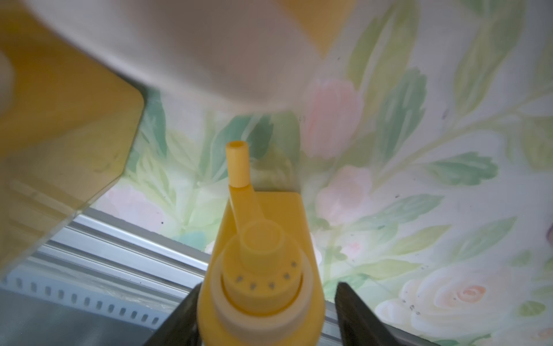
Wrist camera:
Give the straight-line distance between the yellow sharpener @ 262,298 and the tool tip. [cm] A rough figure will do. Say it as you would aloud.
four centimetres
